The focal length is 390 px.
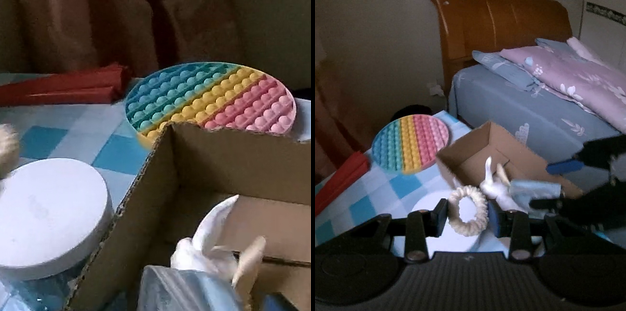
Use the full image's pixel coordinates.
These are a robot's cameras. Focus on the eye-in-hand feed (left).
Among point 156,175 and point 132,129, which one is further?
point 132,129

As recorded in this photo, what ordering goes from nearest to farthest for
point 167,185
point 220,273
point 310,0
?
1. point 220,273
2. point 167,185
3. point 310,0

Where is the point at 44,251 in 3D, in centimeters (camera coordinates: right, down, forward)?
(-6.5, 5.3, 21.1)

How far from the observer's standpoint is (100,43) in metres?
0.649

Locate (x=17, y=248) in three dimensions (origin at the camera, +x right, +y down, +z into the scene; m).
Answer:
(-0.083, 0.052, 0.214)

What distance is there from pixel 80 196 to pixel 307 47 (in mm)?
973

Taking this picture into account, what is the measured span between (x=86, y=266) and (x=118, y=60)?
53.2 centimetres

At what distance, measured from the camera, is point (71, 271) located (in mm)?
216

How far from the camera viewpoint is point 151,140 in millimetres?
382

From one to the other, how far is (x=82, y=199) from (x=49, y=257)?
4.5 centimetres

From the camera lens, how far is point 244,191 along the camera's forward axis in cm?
31.0

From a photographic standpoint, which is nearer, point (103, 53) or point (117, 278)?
point (117, 278)

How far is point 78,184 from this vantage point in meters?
0.249

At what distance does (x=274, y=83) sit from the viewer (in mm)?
451

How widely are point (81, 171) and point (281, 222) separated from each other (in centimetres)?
15.6

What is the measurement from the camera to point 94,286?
208mm

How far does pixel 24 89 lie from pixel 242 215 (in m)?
0.343

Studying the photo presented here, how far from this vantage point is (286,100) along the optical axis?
0.424 metres

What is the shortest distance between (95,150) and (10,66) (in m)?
0.404

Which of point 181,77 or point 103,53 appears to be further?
point 103,53

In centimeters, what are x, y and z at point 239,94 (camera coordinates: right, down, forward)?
(9.5, -7.2, 43.7)

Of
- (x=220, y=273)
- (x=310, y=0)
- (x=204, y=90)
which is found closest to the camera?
(x=220, y=273)

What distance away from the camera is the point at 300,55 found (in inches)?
40.99
